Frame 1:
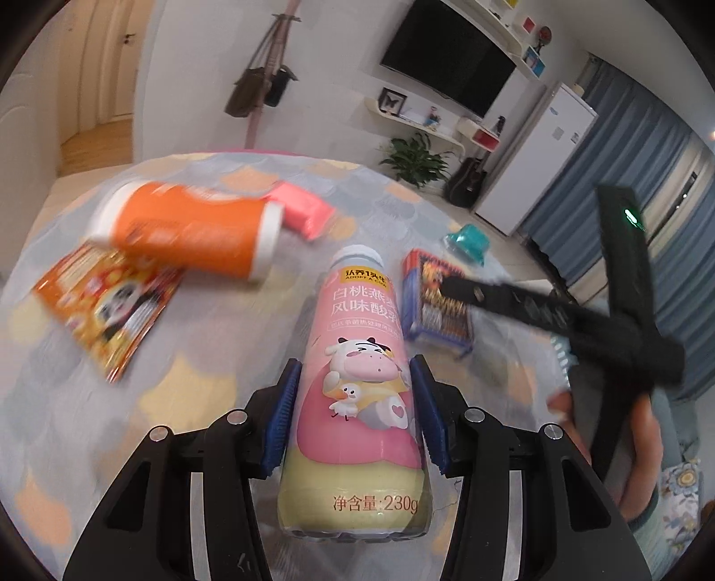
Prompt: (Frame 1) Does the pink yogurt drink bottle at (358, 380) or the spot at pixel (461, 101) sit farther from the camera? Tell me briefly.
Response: The spot at pixel (461, 101).

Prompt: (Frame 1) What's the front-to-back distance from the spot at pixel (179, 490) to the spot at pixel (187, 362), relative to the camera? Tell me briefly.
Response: Around 69 mm, I think.

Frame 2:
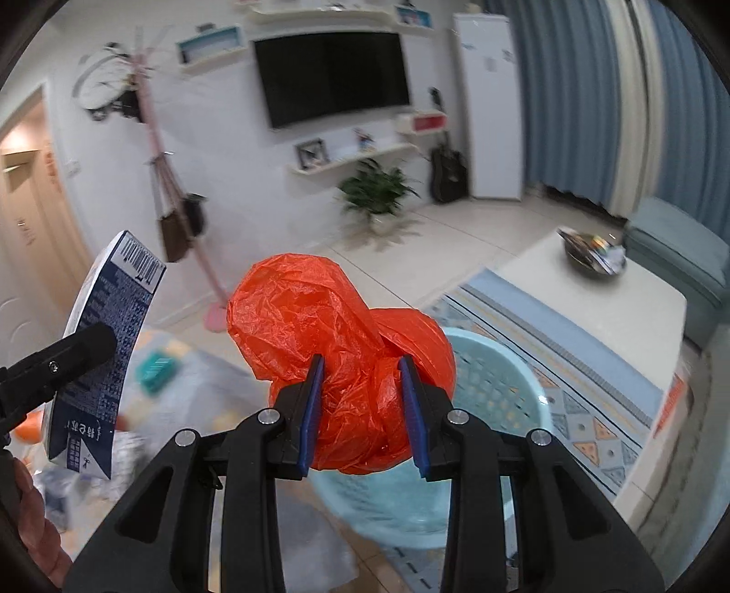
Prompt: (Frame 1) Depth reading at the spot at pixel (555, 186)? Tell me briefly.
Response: Somewhere near 2007 mm.

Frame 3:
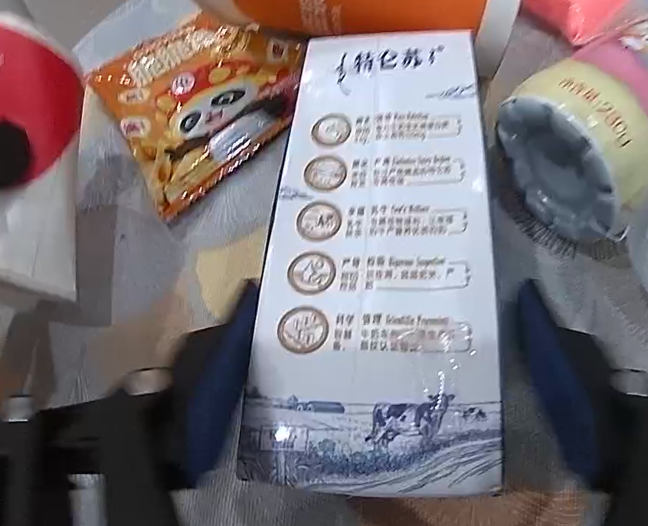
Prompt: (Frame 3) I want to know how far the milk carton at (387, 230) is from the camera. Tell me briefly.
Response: Looks like 106 mm.

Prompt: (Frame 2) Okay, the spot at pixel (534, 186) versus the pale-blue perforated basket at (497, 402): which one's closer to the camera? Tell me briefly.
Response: Closer: the pale-blue perforated basket at (497, 402)

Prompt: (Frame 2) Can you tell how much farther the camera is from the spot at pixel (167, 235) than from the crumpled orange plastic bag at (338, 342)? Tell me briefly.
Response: I'd say 967 mm.

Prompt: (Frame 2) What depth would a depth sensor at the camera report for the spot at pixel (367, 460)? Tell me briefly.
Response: Its depth is about 98 mm.

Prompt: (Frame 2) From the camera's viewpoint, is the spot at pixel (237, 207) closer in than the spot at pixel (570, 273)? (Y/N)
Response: N

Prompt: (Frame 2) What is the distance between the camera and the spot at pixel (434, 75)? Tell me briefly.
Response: It's about 1673 mm away.

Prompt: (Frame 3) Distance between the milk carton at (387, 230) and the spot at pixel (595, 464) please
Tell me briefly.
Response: The distance is about 66 mm.

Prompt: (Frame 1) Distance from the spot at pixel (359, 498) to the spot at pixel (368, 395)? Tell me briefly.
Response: ~38 mm

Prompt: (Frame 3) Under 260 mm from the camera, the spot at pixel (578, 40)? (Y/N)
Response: Y

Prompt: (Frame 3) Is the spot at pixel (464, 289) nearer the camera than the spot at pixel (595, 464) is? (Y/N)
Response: N

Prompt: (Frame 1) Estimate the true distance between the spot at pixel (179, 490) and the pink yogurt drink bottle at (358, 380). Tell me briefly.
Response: My estimate is 76 mm.

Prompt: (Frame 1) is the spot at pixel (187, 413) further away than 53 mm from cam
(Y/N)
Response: Y

